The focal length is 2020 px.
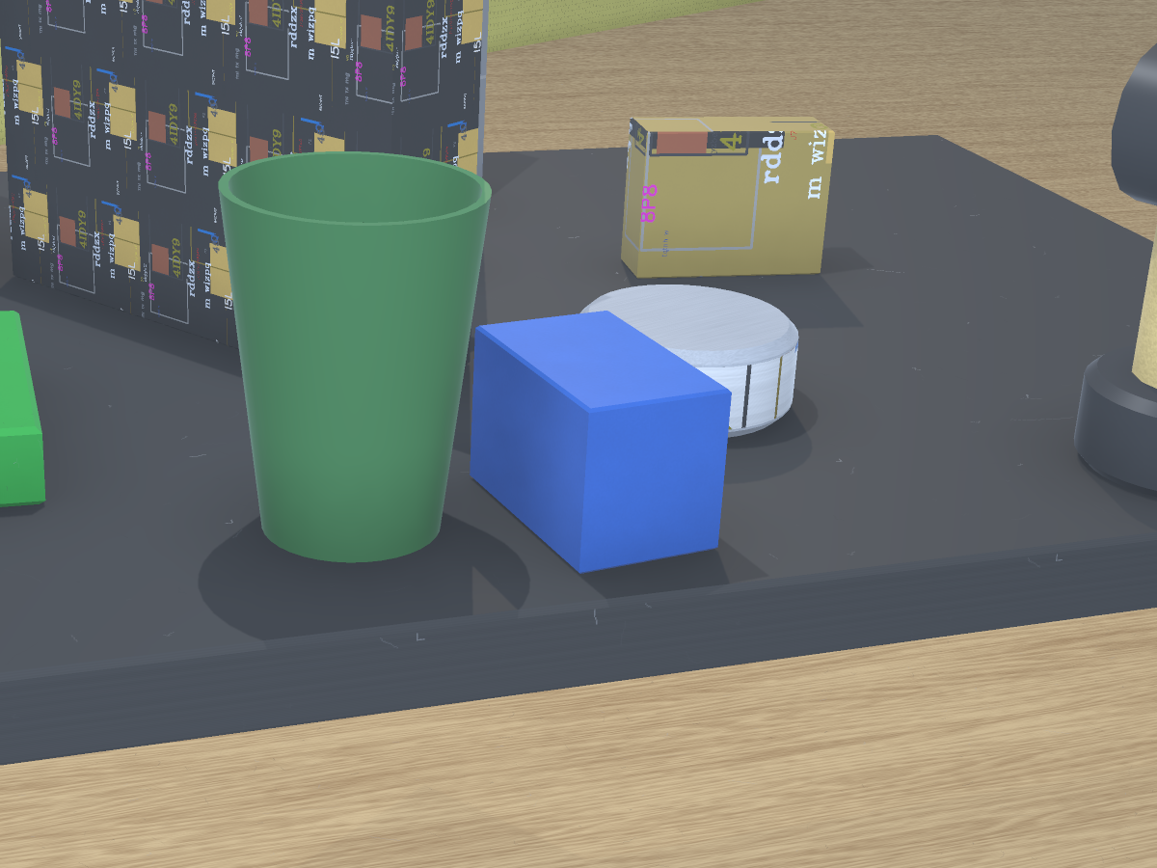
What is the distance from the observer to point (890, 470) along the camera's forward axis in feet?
2.41

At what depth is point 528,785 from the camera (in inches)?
73.91

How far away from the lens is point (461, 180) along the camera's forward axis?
0.65m

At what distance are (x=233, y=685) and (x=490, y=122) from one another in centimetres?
372.6

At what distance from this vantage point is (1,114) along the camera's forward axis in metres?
3.84

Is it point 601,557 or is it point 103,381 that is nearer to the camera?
point 601,557

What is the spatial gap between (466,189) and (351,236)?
68mm

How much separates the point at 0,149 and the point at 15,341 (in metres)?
3.26

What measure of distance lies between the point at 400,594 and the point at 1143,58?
32.2cm

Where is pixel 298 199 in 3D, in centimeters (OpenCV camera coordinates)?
(-9.1, -7.6, 65.7)

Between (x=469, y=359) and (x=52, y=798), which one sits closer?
(x=469, y=359)

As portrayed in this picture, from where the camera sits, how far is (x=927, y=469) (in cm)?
73.8

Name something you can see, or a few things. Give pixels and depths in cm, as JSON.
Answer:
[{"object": "cup", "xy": [353, 340], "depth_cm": 60.3}, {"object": "box", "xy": [726, 196], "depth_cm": 92.2}]

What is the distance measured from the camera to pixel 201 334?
0.82 metres

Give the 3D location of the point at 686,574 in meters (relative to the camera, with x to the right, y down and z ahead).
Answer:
(0.035, 0.045, 0.646)

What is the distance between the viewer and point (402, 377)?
61.4 cm

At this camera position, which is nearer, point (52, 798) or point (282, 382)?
point (282, 382)

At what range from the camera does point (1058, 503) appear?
28.14 inches
